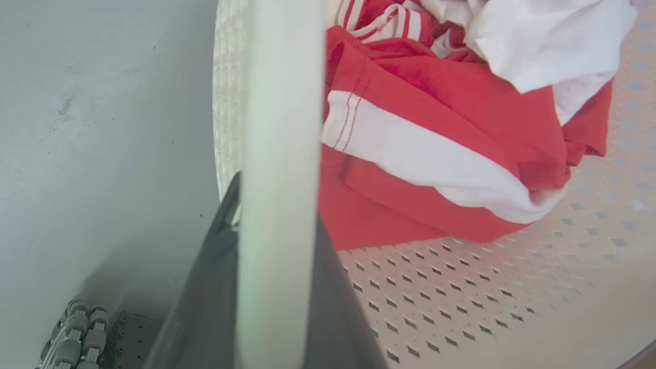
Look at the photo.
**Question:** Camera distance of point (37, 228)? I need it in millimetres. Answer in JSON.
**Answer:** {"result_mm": 368}

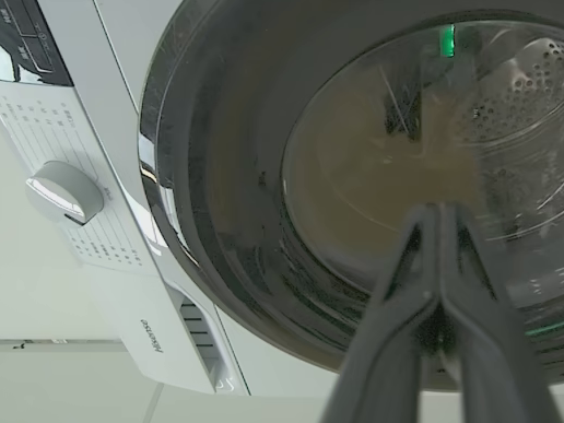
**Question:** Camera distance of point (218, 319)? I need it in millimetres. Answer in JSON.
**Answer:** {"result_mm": 575}

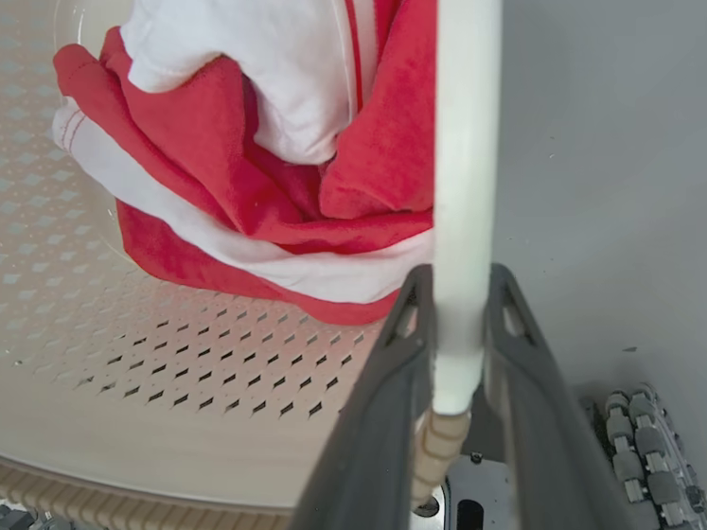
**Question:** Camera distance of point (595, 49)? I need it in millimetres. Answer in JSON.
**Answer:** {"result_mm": 353}

